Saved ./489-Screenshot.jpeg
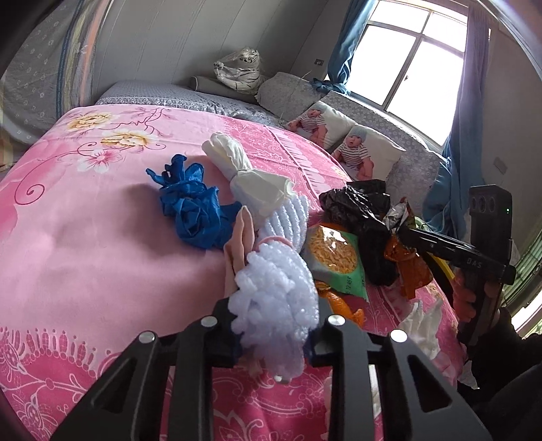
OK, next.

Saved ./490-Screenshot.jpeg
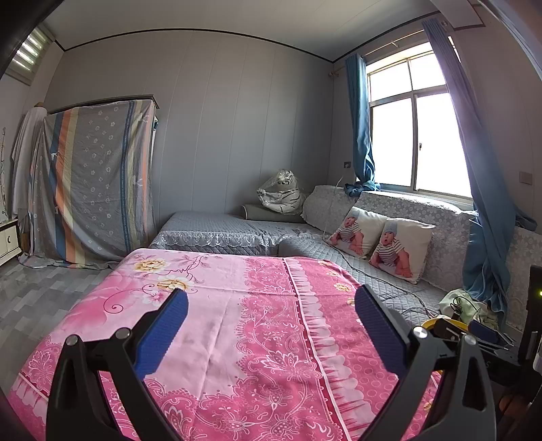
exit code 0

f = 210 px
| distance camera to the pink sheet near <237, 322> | 377 millimetres |
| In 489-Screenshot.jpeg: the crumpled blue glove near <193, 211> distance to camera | 158 millimetres |
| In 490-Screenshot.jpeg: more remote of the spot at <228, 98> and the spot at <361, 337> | The spot at <228, 98> |
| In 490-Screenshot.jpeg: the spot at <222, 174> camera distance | 2337 millimetres |
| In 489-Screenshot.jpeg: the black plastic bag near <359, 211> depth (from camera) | 211 millimetres |
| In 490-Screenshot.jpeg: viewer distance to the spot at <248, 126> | 2299 millimetres |
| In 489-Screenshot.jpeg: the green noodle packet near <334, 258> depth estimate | 159 millimetres |
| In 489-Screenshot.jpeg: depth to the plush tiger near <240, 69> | 1604 millimetres |
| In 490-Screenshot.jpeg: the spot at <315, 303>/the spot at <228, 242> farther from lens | The spot at <228, 242> |
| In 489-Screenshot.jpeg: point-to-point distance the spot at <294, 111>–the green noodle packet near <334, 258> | 1811 millimetres |
